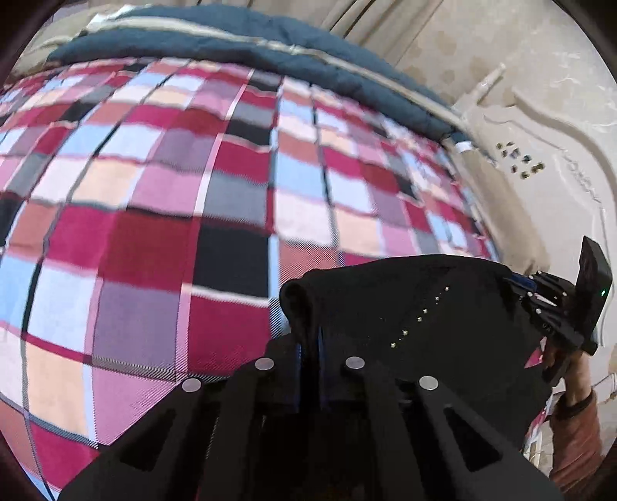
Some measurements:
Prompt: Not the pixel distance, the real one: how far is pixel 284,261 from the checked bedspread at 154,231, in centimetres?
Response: ~10.9 centimetres

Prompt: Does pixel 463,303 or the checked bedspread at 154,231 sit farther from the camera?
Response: Pixel 463,303

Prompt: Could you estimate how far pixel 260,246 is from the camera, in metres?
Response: ~0.192 metres

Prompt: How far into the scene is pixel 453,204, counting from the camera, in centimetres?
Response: ~47.7 centimetres

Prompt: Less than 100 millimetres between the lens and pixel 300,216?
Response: Nope

